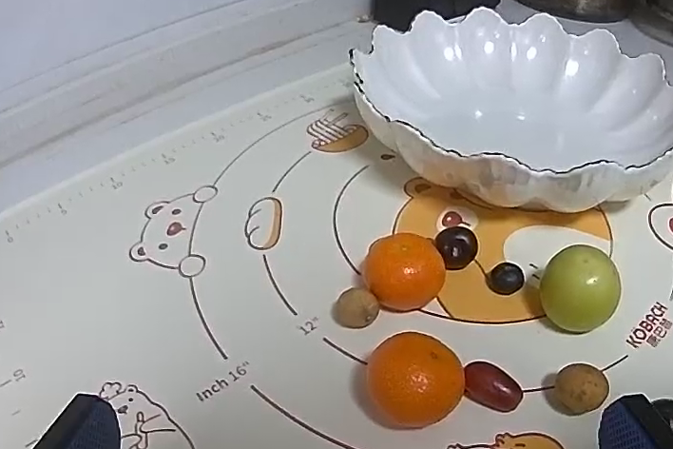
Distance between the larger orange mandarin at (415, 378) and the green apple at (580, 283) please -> 11.1 centimetres
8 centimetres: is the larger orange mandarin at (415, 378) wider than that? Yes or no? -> no
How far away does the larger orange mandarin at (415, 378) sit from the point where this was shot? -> 25.9 centimetres
